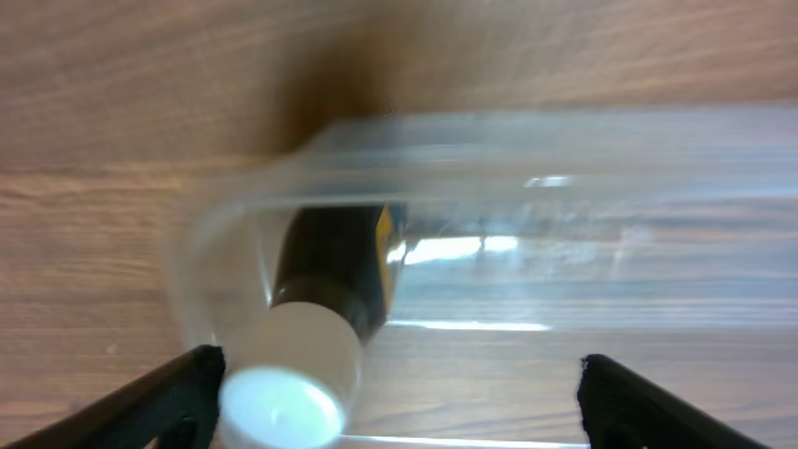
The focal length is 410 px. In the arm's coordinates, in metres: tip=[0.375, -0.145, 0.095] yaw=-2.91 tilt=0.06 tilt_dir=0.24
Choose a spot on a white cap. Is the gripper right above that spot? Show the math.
White cap: pixel (289, 387)
Spot straight below the gripper: (412, 199)
Error right in the image ~ -0.021 m
Error up in the image ~ 0.005 m, after correcting for the viewing angle (in raw pixels, the point is below the landing spot)
Image right, in the arm's axes = (cos(yaw), sin(yaw)) = (cos(-2.91), sin(-2.91)) = (-0.973, -0.230)
Image up, in the arm's axes = (-sin(yaw), cos(yaw)) = (0.230, -0.973)
Move = error right * image right + error up * image up = -0.021 * (-0.973, -0.230) + 0.005 * (0.230, -0.973) = (0.022, 0.000) m
Target = tip + move = (0.375, -0.145) + (0.022, 0.000) = (0.397, -0.145) m
Distance to move = sqrt(0.022**2 + 0.000**2) = 0.022 m
Lined up (within 0.02 m)? 0.022 >= 0.02, so no
